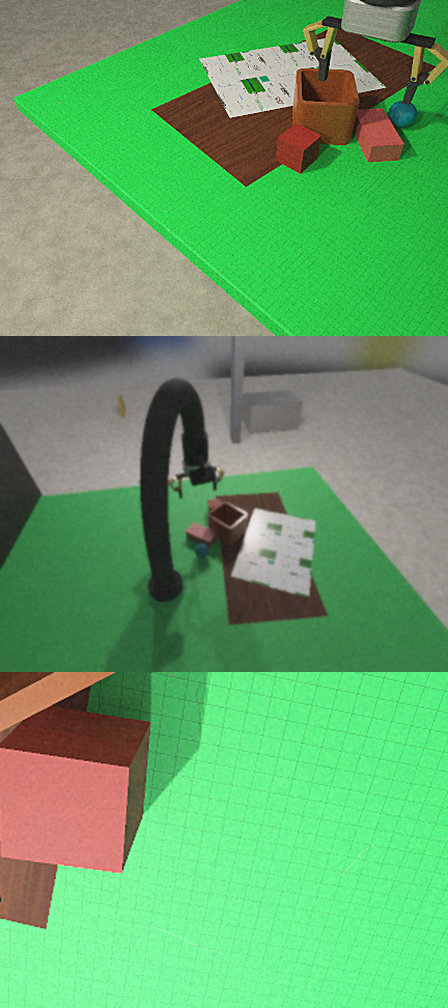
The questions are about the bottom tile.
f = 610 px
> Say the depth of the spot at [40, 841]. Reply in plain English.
The distance between the lens and the spot at [40, 841] is 22.7 centimetres.
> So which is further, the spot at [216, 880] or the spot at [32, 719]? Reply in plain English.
Comparing the spot at [216, 880] with the spot at [32, 719], the object at greater depth is the spot at [216, 880].
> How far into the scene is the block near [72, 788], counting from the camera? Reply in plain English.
The depth of the block near [72, 788] is 21.5 centimetres.
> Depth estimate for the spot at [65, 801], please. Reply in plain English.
The camera's distance to the spot at [65, 801] comes out to 21.8 centimetres.
